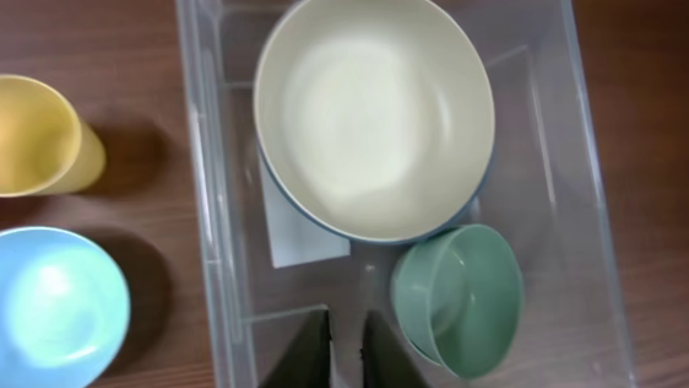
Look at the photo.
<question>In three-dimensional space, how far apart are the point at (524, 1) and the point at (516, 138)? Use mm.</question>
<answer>160 millimeters.</answer>
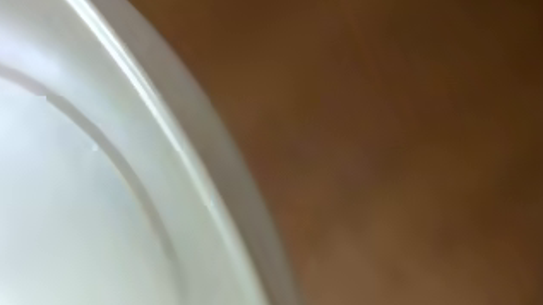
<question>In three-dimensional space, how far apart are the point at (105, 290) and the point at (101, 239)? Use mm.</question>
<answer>13 millimeters.</answer>
